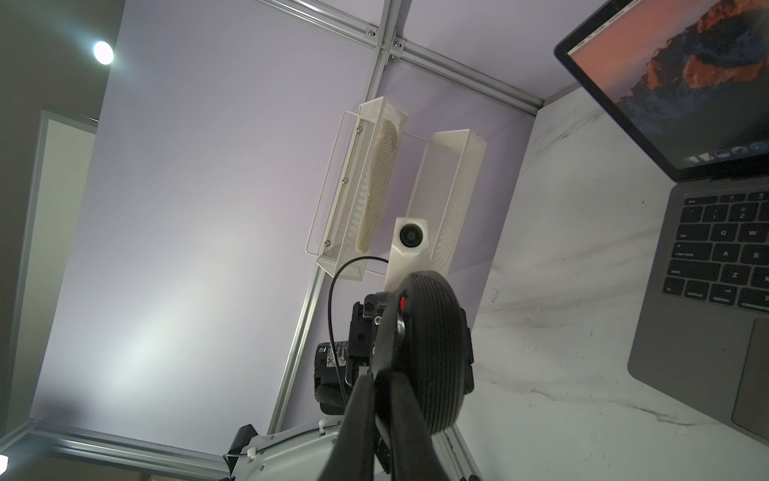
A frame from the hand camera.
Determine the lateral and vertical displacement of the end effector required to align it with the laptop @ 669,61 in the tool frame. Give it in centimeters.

24.6cm to the right, then 10.9cm up

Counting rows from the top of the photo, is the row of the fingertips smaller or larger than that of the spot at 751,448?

smaller

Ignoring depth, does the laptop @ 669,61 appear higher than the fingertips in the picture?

yes

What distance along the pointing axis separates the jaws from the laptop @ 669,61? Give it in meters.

0.208m

